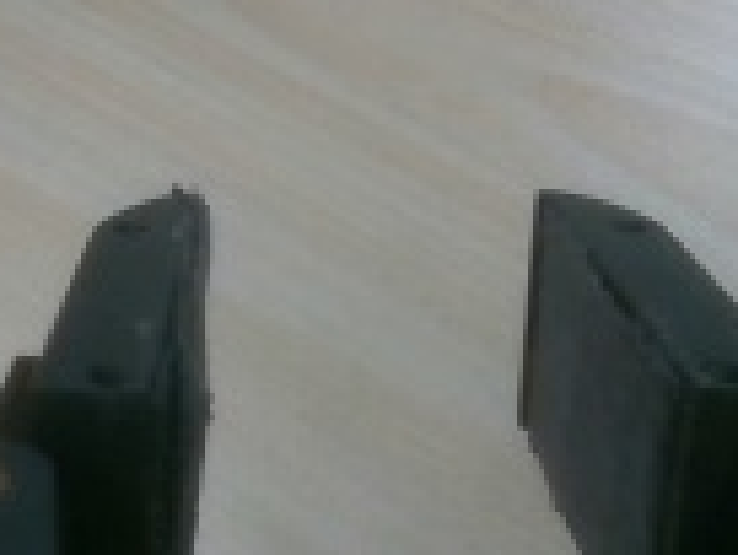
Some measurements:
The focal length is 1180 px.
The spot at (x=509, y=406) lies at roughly 15.4 centimeters from the camera.
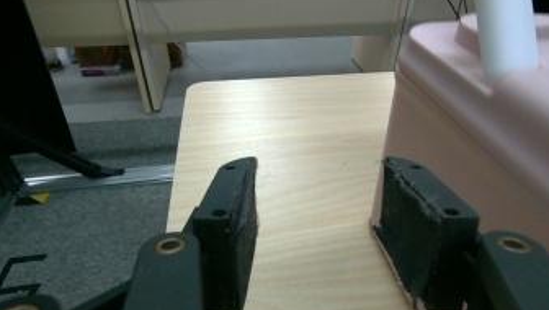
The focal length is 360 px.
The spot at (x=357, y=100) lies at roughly 43.9 centimeters from the camera.
